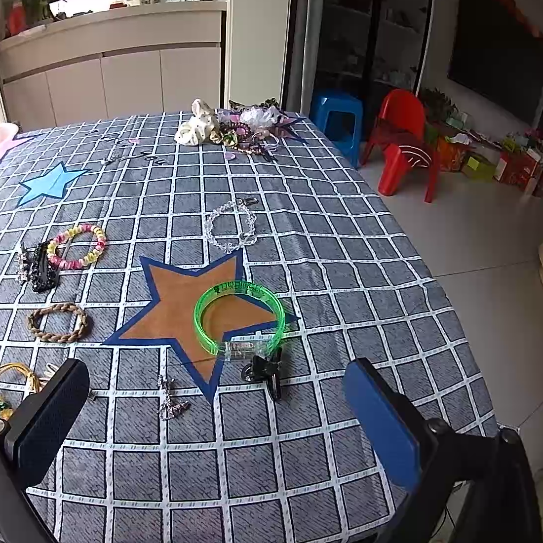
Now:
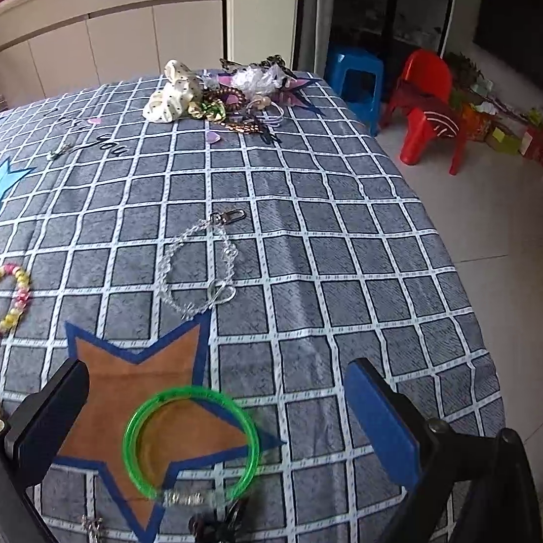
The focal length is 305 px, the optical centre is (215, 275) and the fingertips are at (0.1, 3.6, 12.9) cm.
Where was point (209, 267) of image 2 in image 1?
[238, 227]
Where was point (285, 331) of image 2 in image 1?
[290, 260]
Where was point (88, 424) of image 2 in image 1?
[163, 315]
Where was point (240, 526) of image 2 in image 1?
[280, 367]
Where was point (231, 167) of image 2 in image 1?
[245, 174]
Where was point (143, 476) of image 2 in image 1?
[207, 338]
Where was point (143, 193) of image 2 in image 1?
[186, 187]
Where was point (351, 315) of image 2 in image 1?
[332, 254]
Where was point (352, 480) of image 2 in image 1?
[349, 344]
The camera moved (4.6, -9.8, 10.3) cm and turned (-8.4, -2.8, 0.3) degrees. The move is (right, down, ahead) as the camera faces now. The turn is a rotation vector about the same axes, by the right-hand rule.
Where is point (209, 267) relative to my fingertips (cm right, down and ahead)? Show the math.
Match in image 1: (238, 227)
Lens distortion: small
With the camera's turn undone = (238, 227) rotated by (8.4, 2.8, -0.3) degrees = (254, 179)
Disparity in y = 179 - 267 = -88 px
Pixels from centre = 179 - 275 = -96 px
Depth = (focal length * move down - pixels from centre * move ahead) / disparity = (305 * (-9.8) - (-96) * 10.3) / (-88) = (-2989 - (-988.8)) / (-88) = -2000.2 / (-88) = 22.7 cm
Right of the camera = (x - centre x) * depth / focal length = (209 - 215) * 22.7 / 305 = -0.4 cm
Down from the camera = (y - centre y) * depth / focal length = (267 - 275) * 22.7 / 305 = -0.6 cm
Offset = (right, down, depth) - fingertips = (-0.4, -0.6, 22.7) - (0.1, 3.6, 12.9) = (-0.5, -4.2, 9.8) cm
Would the fingertips close on that exact spot? no
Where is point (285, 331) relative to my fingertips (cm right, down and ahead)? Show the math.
Match in image 1: (290, 260)
Lens distortion: small
With the camera's turn undone = (290, 260) rotated by (8.4, 2.8, -0.3) degrees = (307, 214)
Disparity in y = 214 - 331 = -117 px
Pixels from centre = 214 - 275 = -61 px
Depth = (focal length * move down - pixels from centre * move ahead) / disparity = (305 * (-9.8) - (-61) * 10.3) / (-117) = (-2989 - (-628.3)) / (-117) = -2360.7 / (-117) = 20.2 cm
Right of the camera ~ 4.8 cm
Down from the camera ~ 3.9 cm
Offset = (right, down, depth) - fingertips = (4.8, 3.9, 20.2) - (0.1, 3.6, 12.9) = (4.7, 0.3, 7.3) cm
Would the fingertips close on that exact spot? no
